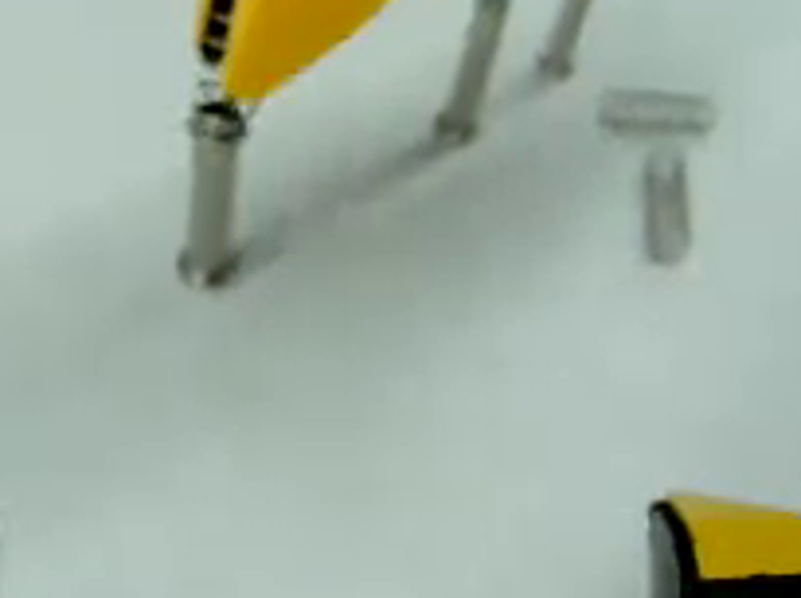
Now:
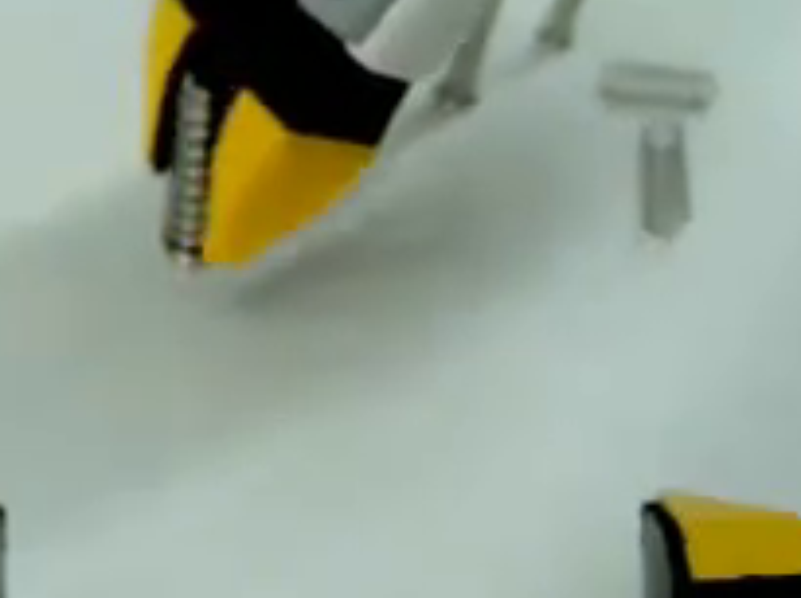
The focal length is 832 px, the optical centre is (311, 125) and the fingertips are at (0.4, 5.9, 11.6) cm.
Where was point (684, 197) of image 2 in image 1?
[687, 221]
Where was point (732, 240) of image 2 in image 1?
[736, 260]
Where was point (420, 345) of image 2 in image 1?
[426, 362]
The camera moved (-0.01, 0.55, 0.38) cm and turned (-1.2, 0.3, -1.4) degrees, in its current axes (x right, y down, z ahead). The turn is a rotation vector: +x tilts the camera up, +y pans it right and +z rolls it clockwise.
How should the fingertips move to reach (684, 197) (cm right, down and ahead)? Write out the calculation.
Same point in image 1: (687, 221)
Lens distortion: too large to triangulate
Depth by eye ≈ 27.9 cm
Right of the camera ≈ 13.5 cm
Down from the camera ≈ 2.6 cm
From the fingertips = (right, down, depth) − fingertips = (13.5, 2.6, 27.9) − (0.4, 5.9, 11.6) = (13.1, -3.3, 16.3) cm
Is that point where the fingertips would close? no
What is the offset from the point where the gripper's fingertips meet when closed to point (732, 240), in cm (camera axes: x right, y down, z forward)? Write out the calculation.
Same point in image 1: (736, 260)
Lens distortion: too large to triangulate
Depth by eye ≈ 26.9 cm
Right of the camera ≈ 15.1 cm
Down from the camera ≈ 4.1 cm
From the fingertips = (right, down, depth) − fingertips = (15.1, 4.1, 26.9) − (0.4, 5.9, 11.6) = (14.7, -1.8, 15.3) cm
Is that point where the fingertips would close? no
